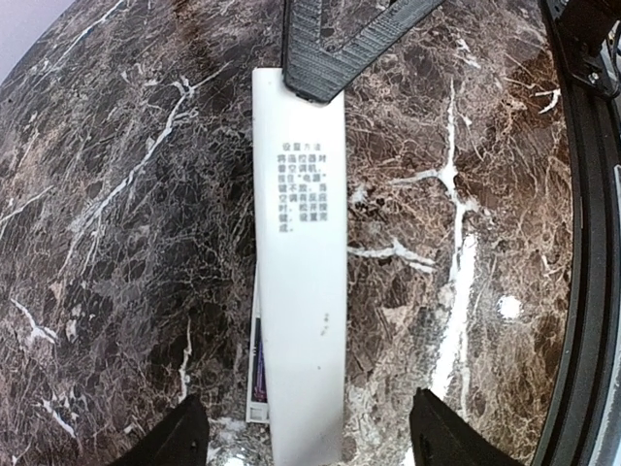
- 5.3 centimeters: is the spot at pixel (334, 166) farther than that from the camera?
- yes
- How far is the spot at pixel (334, 166) located from the spot at pixel (91, 59)? No need to be exact. Tell me briefly.
- The distance is about 37 centimeters.
- From this vantage point, how far off is the spot at pixel (177, 199)? No need to be exact. Tell me briefly.
- The depth is 22 centimeters.
- Compute the depth difference, the spot at pixel (91, 59) minus the spot at pixel (378, 278). No need to be exact. Tell me briefly.
- About 10 centimeters.
- How distant is the spot at pixel (476, 41) from the spot at pixel (378, 278)? No need to be exact. Tell me briefly.
- That's roughly 27 centimeters.
- How far away from the viewer does the spot at pixel (512, 325) sit? No need to be exact. Tell me briefly.
- The spot at pixel (512, 325) sits about 18 centimeters away.
